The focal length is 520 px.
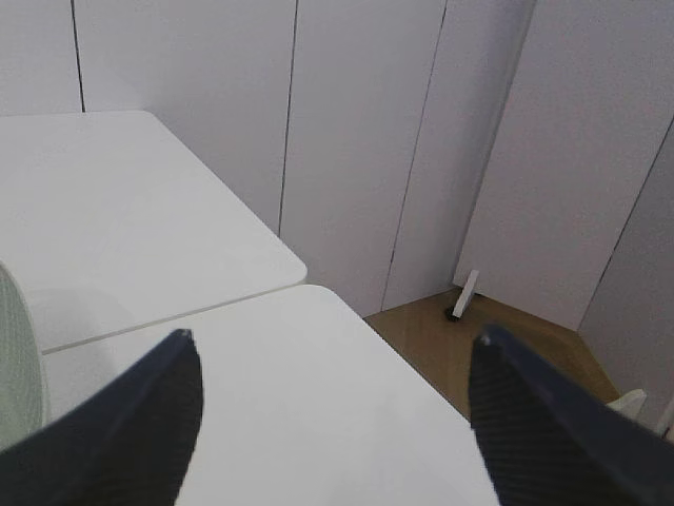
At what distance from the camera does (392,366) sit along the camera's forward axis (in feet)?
1.421

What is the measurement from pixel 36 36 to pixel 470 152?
1121 millimetres

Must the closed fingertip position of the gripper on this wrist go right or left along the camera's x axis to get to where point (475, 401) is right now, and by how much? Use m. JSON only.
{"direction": "right", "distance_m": 0.032}

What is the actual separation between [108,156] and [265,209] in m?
0.507

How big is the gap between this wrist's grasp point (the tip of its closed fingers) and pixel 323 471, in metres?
0.255

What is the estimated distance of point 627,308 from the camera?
1357 mm

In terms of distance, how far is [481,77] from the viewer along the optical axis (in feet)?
4.612

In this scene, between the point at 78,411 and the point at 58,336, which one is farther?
the point at 58,336

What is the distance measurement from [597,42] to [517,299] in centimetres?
76.7

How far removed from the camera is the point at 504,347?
4.07 inches

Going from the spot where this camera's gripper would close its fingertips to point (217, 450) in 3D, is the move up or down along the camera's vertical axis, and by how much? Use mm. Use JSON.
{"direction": "down", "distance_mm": 119}

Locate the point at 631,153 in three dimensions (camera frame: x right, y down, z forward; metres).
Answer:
(0.715, -0.194, 1.277)

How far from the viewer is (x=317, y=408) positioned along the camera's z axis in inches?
15.16

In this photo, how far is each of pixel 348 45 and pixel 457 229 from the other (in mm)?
772

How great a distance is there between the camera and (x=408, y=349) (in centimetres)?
150.9

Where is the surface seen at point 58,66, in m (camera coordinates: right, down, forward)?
(-0.461, -0.271, 0.854)

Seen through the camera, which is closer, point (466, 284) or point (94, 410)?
point (94, 410)

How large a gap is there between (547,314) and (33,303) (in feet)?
4.757

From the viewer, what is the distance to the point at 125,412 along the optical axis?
82 millimetres

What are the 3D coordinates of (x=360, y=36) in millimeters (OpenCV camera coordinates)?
(47, -432, 1143)

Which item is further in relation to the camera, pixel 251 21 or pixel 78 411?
pixel 251 21

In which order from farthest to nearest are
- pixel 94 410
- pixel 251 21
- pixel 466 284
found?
pixel 466 284
pixel 251 21
pixel 94 410

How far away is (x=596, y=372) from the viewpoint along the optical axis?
4.943 ft

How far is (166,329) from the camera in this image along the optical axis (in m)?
0.444

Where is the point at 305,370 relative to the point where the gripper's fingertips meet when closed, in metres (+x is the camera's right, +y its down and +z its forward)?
(-0.026, 0.086, 0.298)

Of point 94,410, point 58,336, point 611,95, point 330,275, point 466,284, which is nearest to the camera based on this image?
point 94,410

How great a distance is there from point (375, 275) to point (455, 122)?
50.6 centimetres
